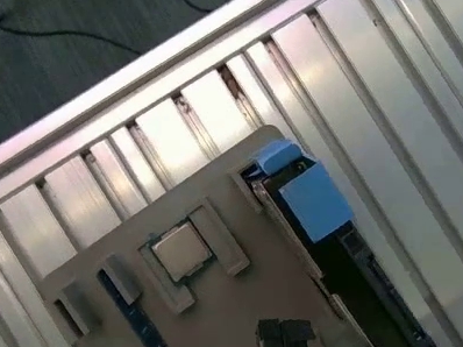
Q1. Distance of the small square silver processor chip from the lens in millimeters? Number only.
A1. 323

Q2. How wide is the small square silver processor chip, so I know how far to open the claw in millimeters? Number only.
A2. 31

